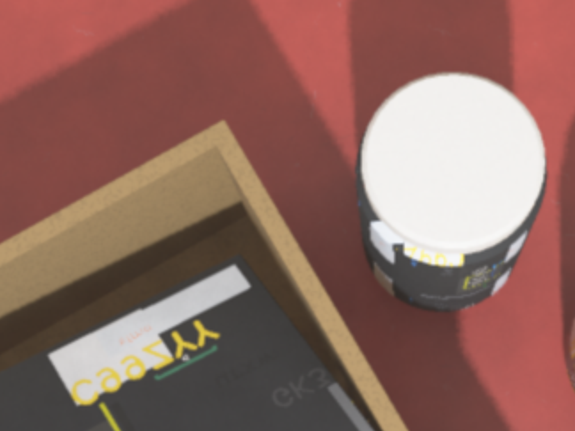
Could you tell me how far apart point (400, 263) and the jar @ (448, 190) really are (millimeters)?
52 mm
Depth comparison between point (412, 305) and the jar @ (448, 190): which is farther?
point (412, 305)
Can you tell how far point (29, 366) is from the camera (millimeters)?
547 mm
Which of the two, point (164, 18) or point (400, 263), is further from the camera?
point (164, 18)
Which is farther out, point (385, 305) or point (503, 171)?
point (385, 305)
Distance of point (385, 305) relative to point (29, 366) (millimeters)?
181 mm
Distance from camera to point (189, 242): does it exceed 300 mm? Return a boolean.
true
